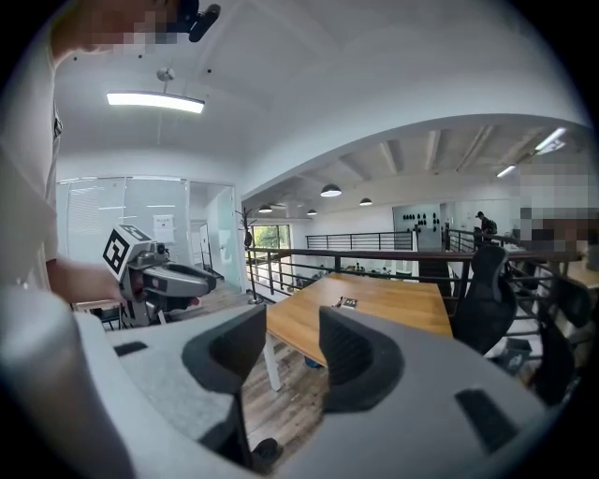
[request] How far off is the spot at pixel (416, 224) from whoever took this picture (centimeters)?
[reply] ~492.2 centimeters
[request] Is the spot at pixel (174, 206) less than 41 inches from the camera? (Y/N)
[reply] N
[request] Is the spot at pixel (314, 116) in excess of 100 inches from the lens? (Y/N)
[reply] N
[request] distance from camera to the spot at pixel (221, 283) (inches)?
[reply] ~135.8 inches
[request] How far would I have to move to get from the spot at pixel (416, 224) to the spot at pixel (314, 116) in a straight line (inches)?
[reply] ~241.2 inches
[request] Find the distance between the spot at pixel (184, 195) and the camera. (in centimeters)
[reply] ~209.0 centimeters
